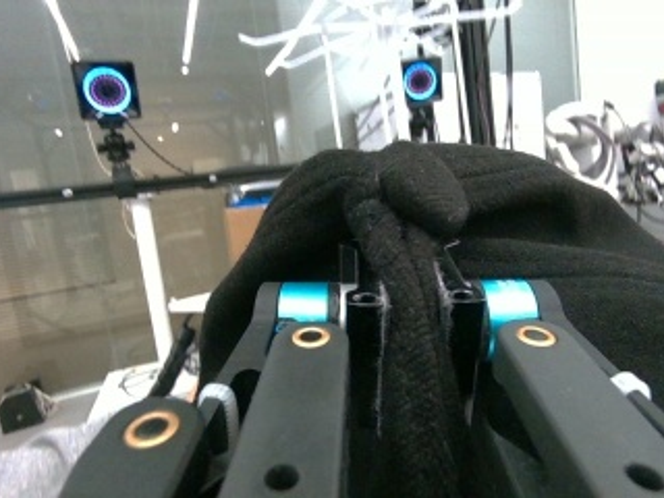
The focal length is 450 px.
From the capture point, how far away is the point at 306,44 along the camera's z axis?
2537mm

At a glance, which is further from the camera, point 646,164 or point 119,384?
point 646,164

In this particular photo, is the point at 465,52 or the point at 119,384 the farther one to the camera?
the point at 465,52

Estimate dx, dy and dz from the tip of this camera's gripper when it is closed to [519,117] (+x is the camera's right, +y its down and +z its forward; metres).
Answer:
(0.930, -0.668, 2.109)

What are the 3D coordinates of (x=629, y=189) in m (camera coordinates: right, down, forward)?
(1.800, -0.358, 2.642)

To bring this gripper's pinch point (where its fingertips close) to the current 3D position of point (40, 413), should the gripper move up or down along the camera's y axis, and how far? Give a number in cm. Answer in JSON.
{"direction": "down", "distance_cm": 67.6}

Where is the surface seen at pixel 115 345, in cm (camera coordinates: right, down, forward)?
(-112.6, 50.2, 238.2)

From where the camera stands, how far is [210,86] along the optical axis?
2392 millimetres

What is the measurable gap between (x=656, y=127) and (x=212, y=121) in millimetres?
2720

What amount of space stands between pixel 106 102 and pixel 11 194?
29.1 centimetres

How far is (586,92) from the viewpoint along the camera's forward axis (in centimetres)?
329.5

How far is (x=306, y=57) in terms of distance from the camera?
249.1cm

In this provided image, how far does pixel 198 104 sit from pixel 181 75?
0.16 m

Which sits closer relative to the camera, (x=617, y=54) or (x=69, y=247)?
(x=69, y=247)

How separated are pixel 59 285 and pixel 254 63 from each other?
1.52 m

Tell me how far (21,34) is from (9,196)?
1551 millimetres

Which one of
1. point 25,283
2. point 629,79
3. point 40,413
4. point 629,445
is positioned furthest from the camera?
point 629,79

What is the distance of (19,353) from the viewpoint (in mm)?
2218

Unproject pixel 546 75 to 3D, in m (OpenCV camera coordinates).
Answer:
(1.548, -1.249, 3.173)

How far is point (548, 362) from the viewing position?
0.07 m

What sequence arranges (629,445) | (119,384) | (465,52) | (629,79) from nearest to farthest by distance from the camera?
(629,445) → (119,384) → (465,52) → (629,79)

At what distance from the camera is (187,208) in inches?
90.21

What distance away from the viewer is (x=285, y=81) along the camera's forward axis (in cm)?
249.8

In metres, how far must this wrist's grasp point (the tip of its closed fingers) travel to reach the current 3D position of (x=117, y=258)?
2.54

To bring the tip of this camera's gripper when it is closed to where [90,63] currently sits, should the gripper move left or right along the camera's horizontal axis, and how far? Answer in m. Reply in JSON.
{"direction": "left", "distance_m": 0.515}

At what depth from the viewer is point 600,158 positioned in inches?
103.87

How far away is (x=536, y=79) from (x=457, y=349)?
2487mm
